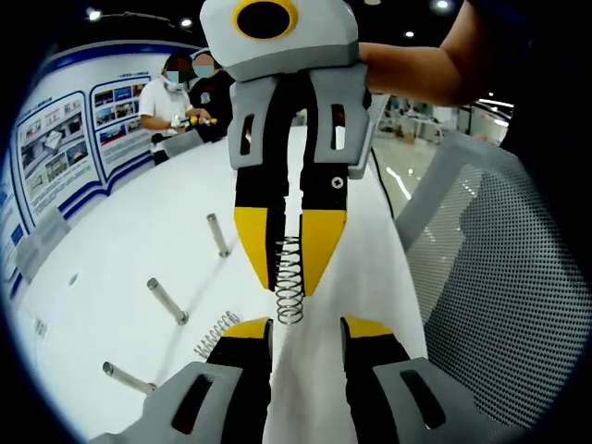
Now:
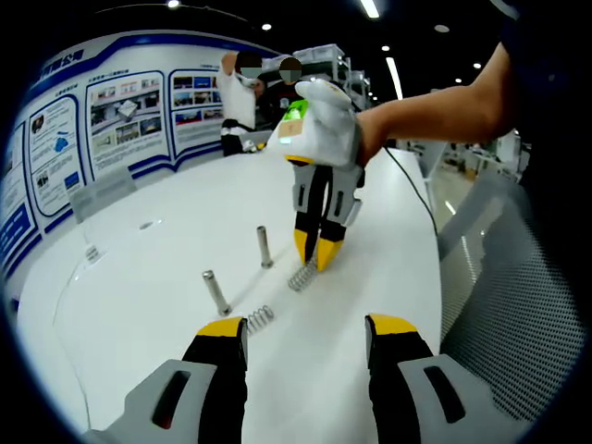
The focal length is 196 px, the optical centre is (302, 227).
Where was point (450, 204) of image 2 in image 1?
[394, 172]
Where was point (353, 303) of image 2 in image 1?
[300, 359]
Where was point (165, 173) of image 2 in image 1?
[98, 200]
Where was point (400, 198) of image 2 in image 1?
hidden
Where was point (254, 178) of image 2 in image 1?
[172, 189]
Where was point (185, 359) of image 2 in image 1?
on the gripper
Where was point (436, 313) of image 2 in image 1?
[418, 338]
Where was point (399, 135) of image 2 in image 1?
moved
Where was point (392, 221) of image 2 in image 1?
hidden
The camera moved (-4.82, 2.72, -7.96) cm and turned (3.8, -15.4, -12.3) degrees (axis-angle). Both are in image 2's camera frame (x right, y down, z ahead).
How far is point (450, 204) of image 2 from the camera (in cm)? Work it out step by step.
Match in image 1: (394, 172)
Lens distortion: too large to triangulate
Depth ≈ 209.4 cm
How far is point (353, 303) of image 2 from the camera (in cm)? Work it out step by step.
Match in image 1: (300, 359)
Lens distortion: too large to triangulate
Depth ≈ 20.0 cm
